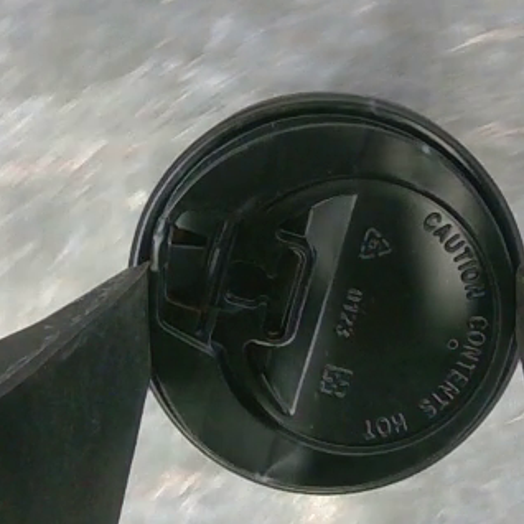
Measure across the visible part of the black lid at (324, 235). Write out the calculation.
Physical size: about 8.6 cm
Edge pixels: (302, 94), (365, 488)
Apparent size = sqrt((365 - 302)^2 + (488 - 94)^2) = 399 px
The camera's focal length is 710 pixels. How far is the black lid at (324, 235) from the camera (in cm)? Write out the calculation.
Distance = focal length * physical size / apparent size = 710 * 8.6 / 399 = 15.3 cm
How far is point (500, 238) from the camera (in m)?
0.147
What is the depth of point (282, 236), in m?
0.145
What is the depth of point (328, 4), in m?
0.258
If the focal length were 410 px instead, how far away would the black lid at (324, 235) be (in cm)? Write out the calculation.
Distance = focal length * physical size / apparent size = 410 * 8.6 / 399 = 8.8 cm
